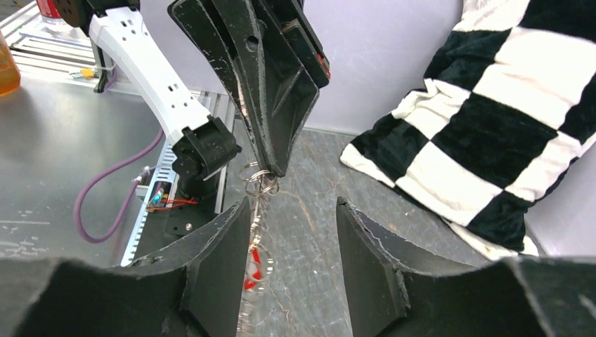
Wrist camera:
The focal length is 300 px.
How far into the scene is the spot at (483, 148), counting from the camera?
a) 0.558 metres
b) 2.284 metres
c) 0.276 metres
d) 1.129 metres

a

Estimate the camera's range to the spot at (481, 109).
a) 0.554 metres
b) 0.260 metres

a

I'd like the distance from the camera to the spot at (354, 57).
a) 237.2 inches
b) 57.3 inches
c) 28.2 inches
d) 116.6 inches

c

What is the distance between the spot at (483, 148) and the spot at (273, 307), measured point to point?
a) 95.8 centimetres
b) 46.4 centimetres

b

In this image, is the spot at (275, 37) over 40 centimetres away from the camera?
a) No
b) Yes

a

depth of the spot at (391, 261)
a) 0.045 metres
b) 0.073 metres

b

